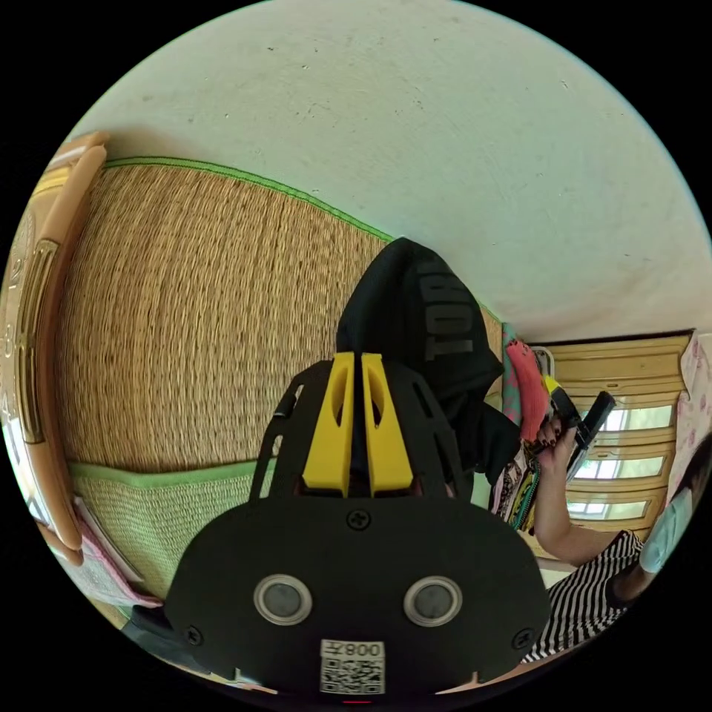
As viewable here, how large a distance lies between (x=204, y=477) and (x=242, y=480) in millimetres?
33

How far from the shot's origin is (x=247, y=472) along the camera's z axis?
14.4cm

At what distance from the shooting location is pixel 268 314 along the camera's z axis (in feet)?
0.53

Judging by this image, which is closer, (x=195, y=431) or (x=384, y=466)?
(x=384, y=466)

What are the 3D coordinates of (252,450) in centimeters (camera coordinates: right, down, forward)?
(-9.0, 7.4, 15.0)

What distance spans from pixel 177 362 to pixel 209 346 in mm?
28

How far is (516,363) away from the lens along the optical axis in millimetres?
606

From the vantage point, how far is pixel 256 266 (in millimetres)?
154

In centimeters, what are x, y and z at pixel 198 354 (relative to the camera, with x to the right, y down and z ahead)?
(-12.1, -0.5, 12.6)

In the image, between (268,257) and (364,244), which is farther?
(364,244)

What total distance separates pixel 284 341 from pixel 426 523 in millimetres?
164

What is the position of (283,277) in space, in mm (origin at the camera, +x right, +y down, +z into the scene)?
(-70, -75, 171)

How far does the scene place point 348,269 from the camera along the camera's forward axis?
216 mm

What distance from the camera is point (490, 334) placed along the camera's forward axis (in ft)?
1.84

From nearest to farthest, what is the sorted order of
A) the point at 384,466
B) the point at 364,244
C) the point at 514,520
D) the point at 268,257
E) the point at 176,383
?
1. the point at 384,466
2. the point at 176,383
3. the point at 268,257
4. the point at 364,244
5. the point at 514,520

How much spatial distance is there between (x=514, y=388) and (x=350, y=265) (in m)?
0.71

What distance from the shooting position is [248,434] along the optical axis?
0.15 m

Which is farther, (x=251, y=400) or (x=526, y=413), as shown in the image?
(x=526, y=413)

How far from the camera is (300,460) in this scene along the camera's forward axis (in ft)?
0.22

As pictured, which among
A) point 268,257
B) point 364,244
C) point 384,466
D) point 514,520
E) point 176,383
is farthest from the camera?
point 514,520

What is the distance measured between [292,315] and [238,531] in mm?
165

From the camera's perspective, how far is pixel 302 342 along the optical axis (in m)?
0.18

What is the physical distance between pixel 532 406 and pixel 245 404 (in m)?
0.80
